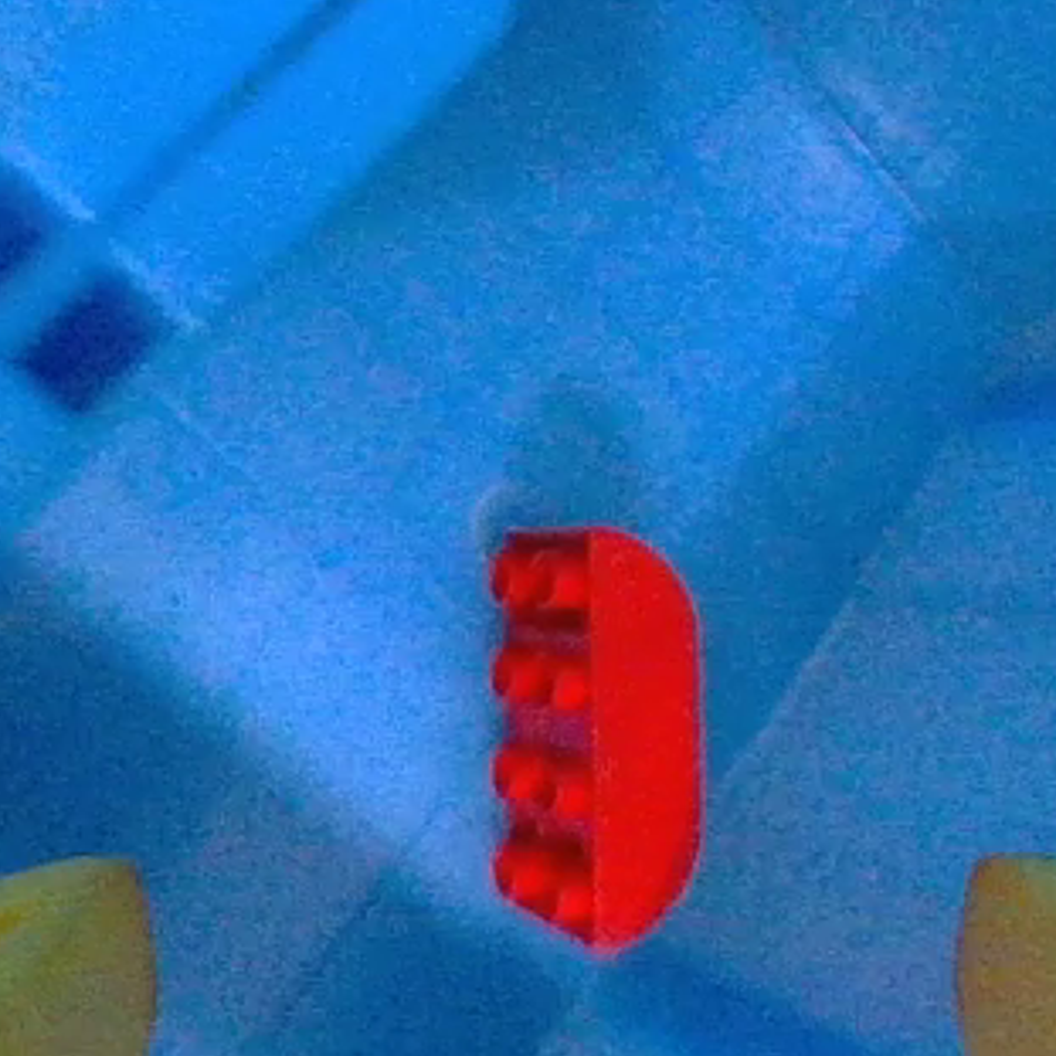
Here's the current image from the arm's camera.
The object referred to as the red lego is roughly 63 mm long.
